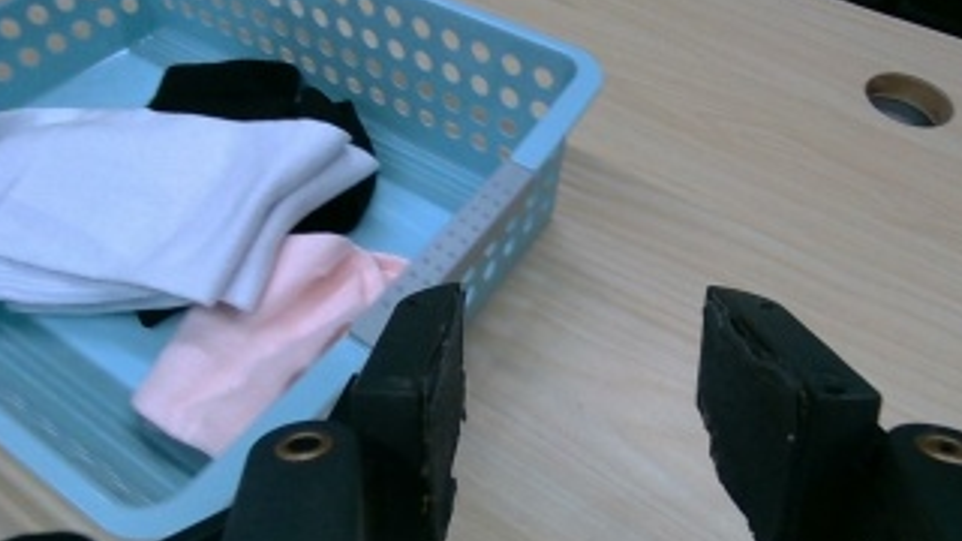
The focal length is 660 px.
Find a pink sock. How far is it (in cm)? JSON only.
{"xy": [232, 362], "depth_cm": 23.5}
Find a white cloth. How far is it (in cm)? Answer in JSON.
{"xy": [124, 208], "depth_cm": 25.8}
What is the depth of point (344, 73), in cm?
31.9
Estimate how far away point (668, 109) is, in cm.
35.6
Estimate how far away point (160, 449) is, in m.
0.233
